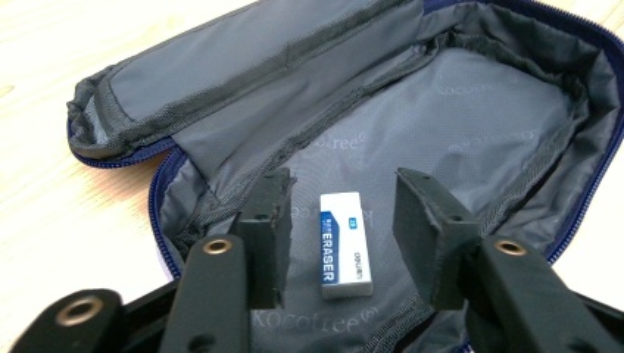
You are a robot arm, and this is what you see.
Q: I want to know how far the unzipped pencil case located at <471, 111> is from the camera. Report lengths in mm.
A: 174 mm
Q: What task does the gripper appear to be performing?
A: Picking up or placing an eraser.
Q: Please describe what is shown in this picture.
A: A black two-fingered gripper is positioned around a white and blue eraser lying inside an open grey-lined case with a dark blue zip, which rests on a light wooden surface.
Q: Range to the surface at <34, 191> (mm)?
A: 160 mm
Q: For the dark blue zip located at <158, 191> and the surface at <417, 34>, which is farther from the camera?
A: the surface at <417, 34>
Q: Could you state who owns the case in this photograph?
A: The owner cannot be determined from the photograph.
